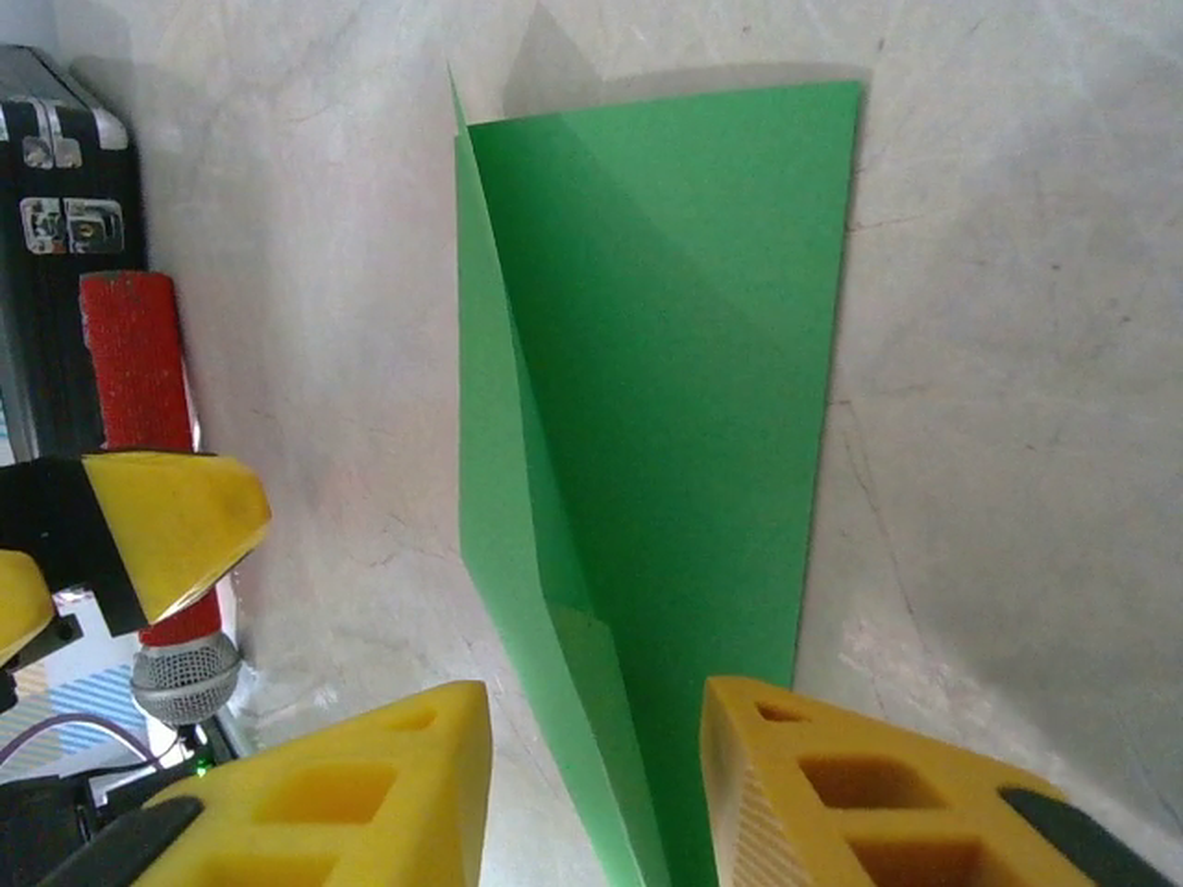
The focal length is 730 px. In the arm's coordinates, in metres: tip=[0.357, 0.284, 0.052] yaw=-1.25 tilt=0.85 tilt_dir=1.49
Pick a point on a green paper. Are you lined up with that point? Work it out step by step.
Green paper: pixel (651, 248)
Going straight down, the gripper lands at: (765, 632)
Error right in the picture ≈ -0.022 m
Error up in the picture ≈ 0.063 m
Picture right, in the arm's axes = (cos(yaw), sin(yaw)) = (cos(-1.25), sin(-1.25)) = (0.315, -0.949)
Picture up, in the arm's axes = (-sin(yaw), cos(yaw)) = (0.949, 0.315)
Move = error right × picture right + error up × picture up = -0.022 × (0.315, -0.949) + 0.063 × (0.949, 0.315) = (0.053, 0.041) m
Goal = tip + move = (0.357, 0.284) + (0.053, 0.041) = (0.410, 0.325) m
Length of the move = √(0.053² + 0.041²) = 0.067 m
Lined up (within 0.02 m)? 0.067 ≥ 0.02, so no
